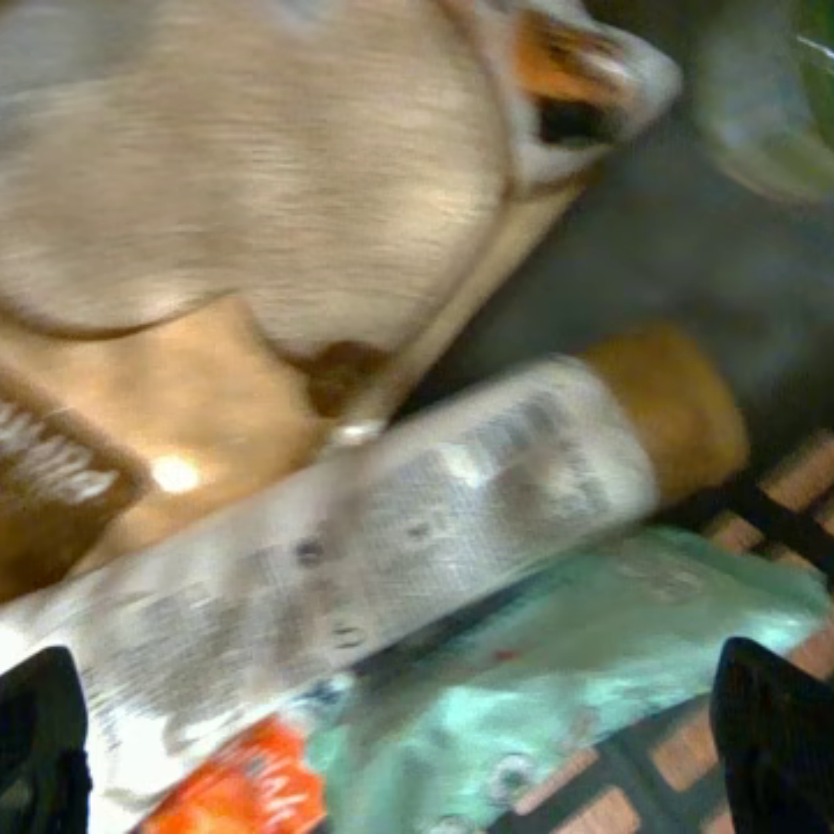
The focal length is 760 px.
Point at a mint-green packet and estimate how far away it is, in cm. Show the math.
Position in the image: (594, 652)
Opposite edges: (515, 599), (598, 740)
Size in pixels = √((598 - 515)² + (740 - 599)²) = 164 px
True size ≈ 3.5 cm
Depth = focal length × true size / size in pixels = 760 × 3.5 / 164 = 16.2 cm
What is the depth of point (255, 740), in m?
0.211
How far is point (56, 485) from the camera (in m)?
0.201
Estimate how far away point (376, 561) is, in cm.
18.2
